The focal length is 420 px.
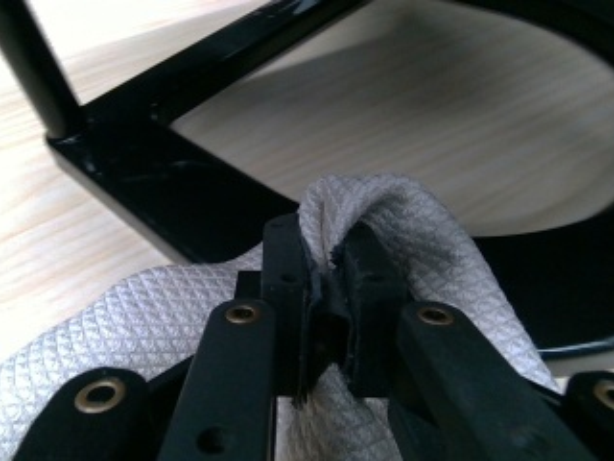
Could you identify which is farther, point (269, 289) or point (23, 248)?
point (23, 248)

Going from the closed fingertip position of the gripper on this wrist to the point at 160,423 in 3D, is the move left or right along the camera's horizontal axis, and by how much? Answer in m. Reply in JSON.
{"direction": "left", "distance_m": 0.023}

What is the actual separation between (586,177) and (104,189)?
180 mm

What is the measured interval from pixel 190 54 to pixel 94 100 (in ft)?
0.173

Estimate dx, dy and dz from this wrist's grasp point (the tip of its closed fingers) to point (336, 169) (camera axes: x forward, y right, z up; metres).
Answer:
(0.053, 0.010, 0.032)

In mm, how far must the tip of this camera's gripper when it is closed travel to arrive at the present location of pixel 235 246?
24

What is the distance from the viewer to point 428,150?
6.81 inches

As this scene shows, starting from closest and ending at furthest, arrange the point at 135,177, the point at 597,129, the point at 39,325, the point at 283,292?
the point at 283,292 → the point at 39,325 → the point at 135,177 → the point at 597,129

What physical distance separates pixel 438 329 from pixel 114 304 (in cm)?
7.3

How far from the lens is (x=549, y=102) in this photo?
0.626 feet

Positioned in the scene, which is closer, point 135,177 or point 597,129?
point 135,177

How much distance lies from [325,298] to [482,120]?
0.135 m

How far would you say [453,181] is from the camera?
0.162 metres

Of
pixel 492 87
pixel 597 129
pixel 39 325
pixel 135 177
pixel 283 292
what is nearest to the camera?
pixel 283 292

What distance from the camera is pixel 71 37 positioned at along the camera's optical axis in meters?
0.250

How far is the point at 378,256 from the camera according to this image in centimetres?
8.6

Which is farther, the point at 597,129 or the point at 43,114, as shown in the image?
the point at 597,129

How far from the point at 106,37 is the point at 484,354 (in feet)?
0.902

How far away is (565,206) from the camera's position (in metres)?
0.153

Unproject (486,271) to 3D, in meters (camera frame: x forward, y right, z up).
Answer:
(0.095, 0.040, -0.009)

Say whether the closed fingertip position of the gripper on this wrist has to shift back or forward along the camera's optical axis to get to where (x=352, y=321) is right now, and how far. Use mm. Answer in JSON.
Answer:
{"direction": "back", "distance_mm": 33}

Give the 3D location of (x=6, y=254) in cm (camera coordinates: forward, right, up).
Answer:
(14.4, -11.0, -0.9)

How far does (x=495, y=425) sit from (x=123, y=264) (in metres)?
0.125

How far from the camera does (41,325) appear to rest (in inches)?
4.95

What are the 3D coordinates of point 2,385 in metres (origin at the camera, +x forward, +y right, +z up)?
(0.084, -0.065, -0.033)

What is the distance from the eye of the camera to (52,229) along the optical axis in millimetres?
151

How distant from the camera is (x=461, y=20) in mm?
242
